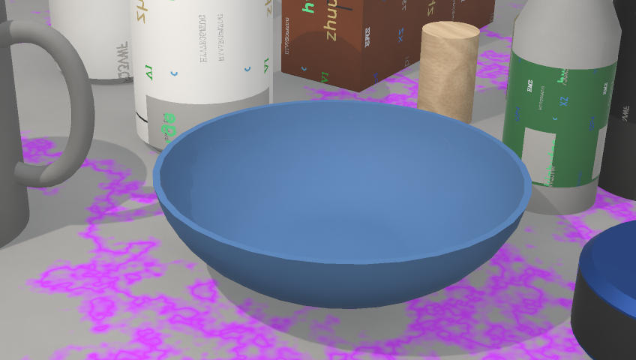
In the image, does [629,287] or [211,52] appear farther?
[211,52]

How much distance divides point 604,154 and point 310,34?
211mm

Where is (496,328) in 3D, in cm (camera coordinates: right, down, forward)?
(7.1, 5.9, 40.4)

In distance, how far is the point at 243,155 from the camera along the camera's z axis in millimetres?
484

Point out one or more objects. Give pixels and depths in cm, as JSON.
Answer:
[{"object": "cylinder", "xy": [448, 69], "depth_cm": 57.0}]

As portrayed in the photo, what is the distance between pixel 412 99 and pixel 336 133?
0.138 m

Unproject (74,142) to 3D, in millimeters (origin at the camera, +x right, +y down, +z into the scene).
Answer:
(-106, -17, 444)

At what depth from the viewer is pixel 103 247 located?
455 millimetres

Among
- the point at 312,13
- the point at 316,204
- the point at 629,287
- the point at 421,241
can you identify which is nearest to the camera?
the point at 629,287

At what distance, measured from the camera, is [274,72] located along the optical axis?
66.5cm

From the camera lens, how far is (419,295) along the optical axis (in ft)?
1.269

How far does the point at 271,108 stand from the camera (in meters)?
0.492

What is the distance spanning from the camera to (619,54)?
489 millimetres

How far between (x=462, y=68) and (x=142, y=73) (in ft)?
0.583

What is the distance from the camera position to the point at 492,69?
67.8cm

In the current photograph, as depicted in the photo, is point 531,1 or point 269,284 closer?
point 269,284

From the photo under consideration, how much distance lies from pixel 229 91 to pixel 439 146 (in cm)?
11.3

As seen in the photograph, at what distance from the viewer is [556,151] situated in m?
0.477
